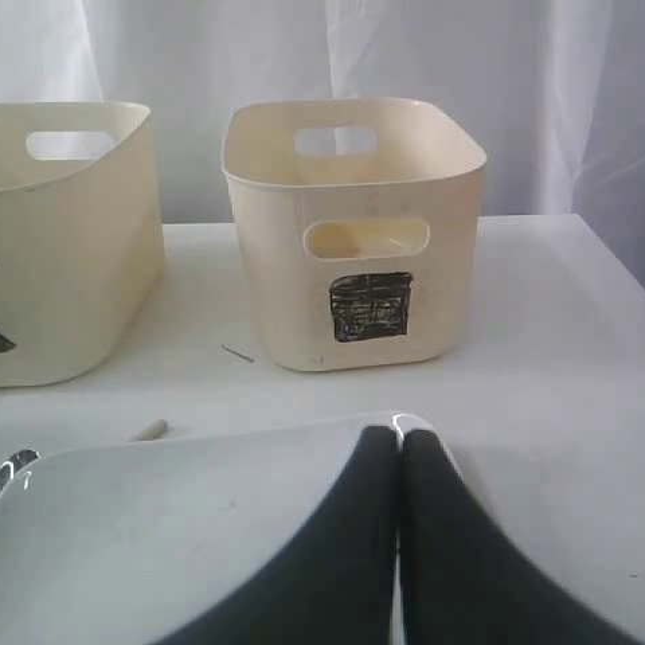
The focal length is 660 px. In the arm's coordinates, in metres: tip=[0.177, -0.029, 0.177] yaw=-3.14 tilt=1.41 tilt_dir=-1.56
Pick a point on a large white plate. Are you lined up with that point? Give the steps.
Large white plate: at (172, 538)
Spot straight below the gripper: below the picture
Gap right in the picture ≈ -0.120 m
Gap up in the picture ≈ 0.144 m
Picture right, in the arm's axes = (cos(yaw), sin(yaw)) = (cos(-3.14), sin(-3.14)) = (-1.000, -0.002)
Picture up, in the arm's axes = (-sin(yaw), cos(yaw)) = (0.002, -1.000)
Move = gap right × picture right + gap up × picture up = -0.120 × (-1.000, -0.002) + 0.144 × (0.002, -1.000) = (0.120, -0.144) m
New position = tip + move = (0.177, -0.029) + (0.120, -0.144) = (0.297, -0.173) m
Distance to move = √(0.120² + (-0.144)²) = 0.187 m
Lined up (within 0.02 m)? 0.187 ≥ 0.02, so no
